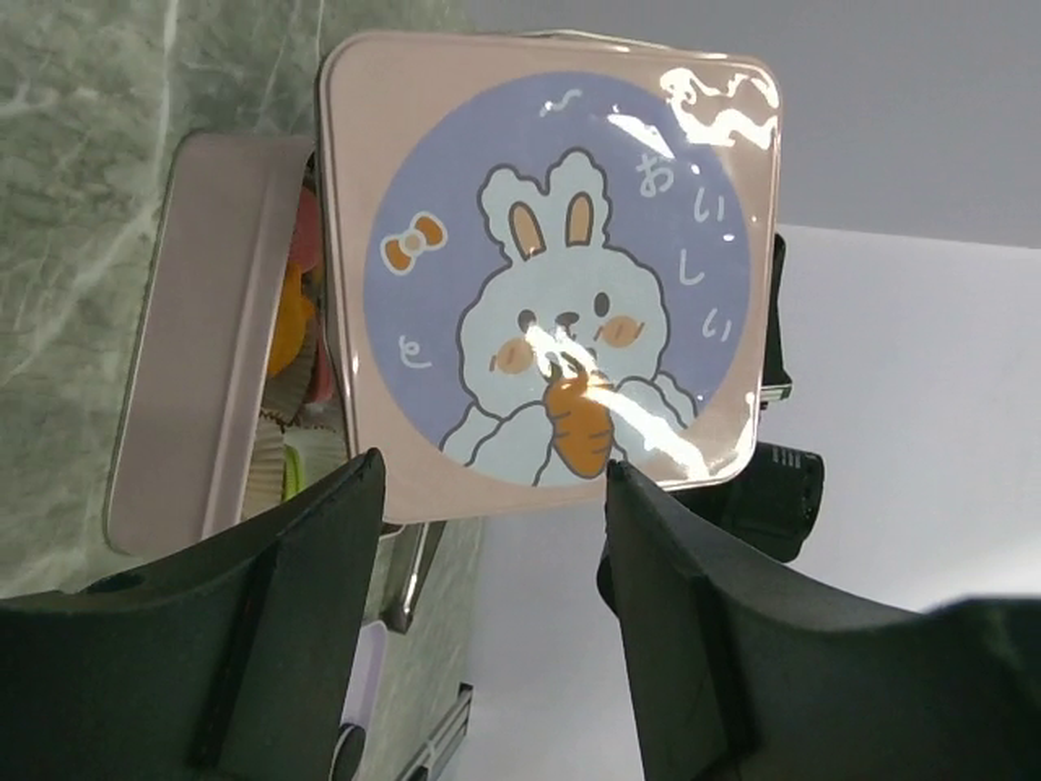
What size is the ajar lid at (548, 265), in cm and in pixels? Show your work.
Actual span ~ 17.7 cm
Edges: (548, 38), (548, 505)
Span in the image = 505 - 38 = 467 px
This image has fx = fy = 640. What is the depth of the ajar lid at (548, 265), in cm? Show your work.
Depth = focal length * actual span / span in the image = 640 * 17.7 / 467 = 24.3 cm
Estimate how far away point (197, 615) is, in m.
0.07
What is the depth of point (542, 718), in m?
0.89
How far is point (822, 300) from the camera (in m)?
0.84
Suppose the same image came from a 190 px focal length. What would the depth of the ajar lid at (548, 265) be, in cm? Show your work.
Depth = focal length * actual span / span in the image = 190 * 17.7 / 467 = 7.2 cm
